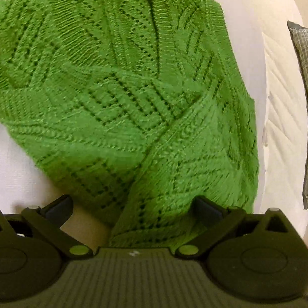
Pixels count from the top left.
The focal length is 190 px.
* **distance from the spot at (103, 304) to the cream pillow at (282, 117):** 37.0 centimetres
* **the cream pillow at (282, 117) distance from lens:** 28.3 centimetres
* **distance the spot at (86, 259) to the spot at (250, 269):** 5.6 centimetres
